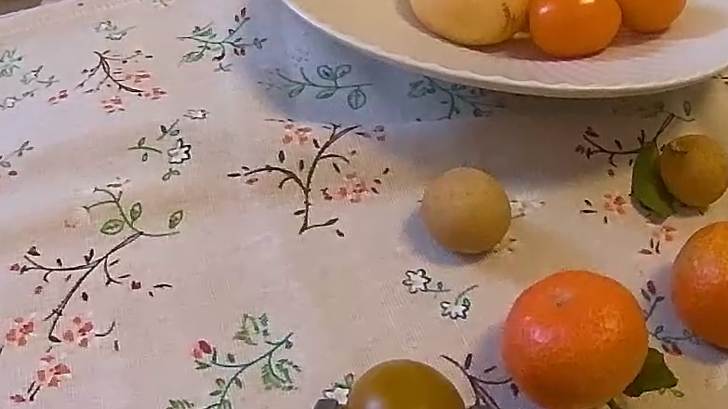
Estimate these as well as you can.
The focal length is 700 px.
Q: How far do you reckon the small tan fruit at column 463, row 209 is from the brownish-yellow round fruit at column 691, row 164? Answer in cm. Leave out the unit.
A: 8.6
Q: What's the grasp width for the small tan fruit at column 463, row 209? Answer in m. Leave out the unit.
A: 0.027
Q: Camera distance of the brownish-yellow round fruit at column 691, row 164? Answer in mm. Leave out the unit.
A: 225
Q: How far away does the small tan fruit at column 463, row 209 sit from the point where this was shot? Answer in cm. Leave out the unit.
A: 20.7
